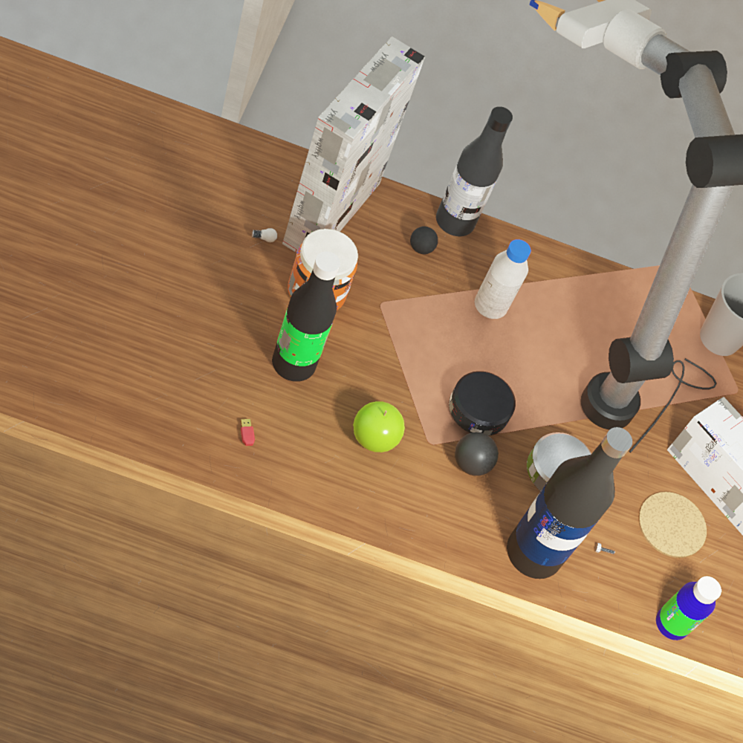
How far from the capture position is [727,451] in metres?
1.895

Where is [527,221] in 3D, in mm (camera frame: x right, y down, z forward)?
(365, -351, 3406)

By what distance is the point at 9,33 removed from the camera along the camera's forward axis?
3.357m

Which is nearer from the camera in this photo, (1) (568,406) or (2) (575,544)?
(2) (575,544)

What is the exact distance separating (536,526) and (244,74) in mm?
1735

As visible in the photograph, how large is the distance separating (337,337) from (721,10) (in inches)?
95.18

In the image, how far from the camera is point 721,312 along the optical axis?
2.029m

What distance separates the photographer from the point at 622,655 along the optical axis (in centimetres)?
146.6

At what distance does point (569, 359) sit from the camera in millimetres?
2033

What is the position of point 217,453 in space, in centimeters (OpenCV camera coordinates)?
(-19.5, 10.4, 183.4)

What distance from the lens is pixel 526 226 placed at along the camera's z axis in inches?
133.80

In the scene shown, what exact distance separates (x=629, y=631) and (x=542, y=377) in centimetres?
37.5

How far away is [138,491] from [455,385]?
590 millimetres

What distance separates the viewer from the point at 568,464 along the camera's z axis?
5.565 feet

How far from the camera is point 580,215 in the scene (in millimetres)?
3454

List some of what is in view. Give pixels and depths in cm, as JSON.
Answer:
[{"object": "bottle", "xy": [474, 177], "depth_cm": 199.6}]

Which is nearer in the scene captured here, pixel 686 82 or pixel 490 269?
pixel 686 82
